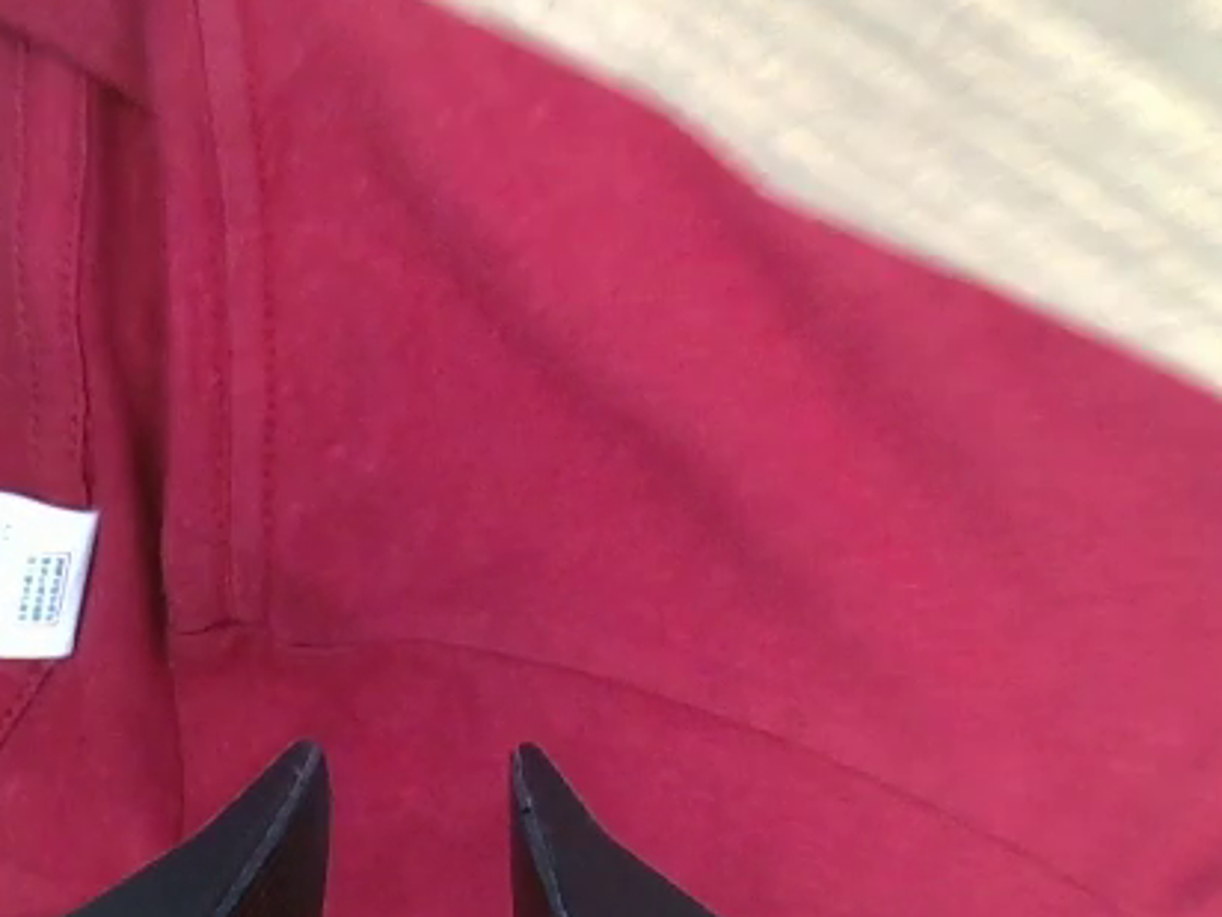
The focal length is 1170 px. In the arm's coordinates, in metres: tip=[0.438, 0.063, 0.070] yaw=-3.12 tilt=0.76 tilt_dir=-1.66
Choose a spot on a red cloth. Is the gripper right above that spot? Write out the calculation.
Red cloth: at (484, 431)
Going straight down, the gripper lands at: (394, 704)
Offset right in the picture ~ 0.015 m
Offset up in the picture ~ 0.045 m
Picture right, in the arm's axes = (cos(yaw), sin(yaw)) = (cos(-3.12), sin(-3.12)) = (-1.000, -0.022)
Picture up, in the arm's axes = (-sin(yaw), cos(yaw)) = (0.022, -1.000)
Move = offset right * picture right + offset up * picture up = 0.015 * (-1.000, -0.022) + 0.045 * (0.022, -1.000) = (-0.014, -0.045) m
New position = tip + move = (0.438, 0.063) + (-0.014, -0.045) = (0.424, 0.018) m
Length of the move = sqrt((-0.014)**2 + (-0.045)**2) = 0.047 m
Lined up (within 0.02 m)? 0.047 >= 0.02, so no
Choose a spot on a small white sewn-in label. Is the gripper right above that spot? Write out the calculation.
Small white sewn-in label: at (16, 559)
Going straight down, the gripper lands at: (394, 704)
Offset right in the picture ~ -0.060 m
Offset up in the picture ~ 0.025 m
Picture right, in the arm's axes = (cos(yaw), sin(yaw)) = (cos(-3.12), sin(-3.12)) = (-1.000, -0.022)
Picture up, in the arm's axes = (-sin(yaw), cos(yaw)) = (0.022, -1.000)
Move = offset right * picture right + offset up * picture up = -0.060 * (-1.000, -0.022) + 0.025 * (0.022, -1.000) = (0.061, -0.024) m
New position = tip + move = (0.438, 0.063) + (0.061, -0.024) = (0.499, 0.039) m
Length of the move = sqrt(0.061**2 + (-0.024)**2) = 0.066 m
Lined up (within 0.02 m)? 0.066 >= 0.02, so no
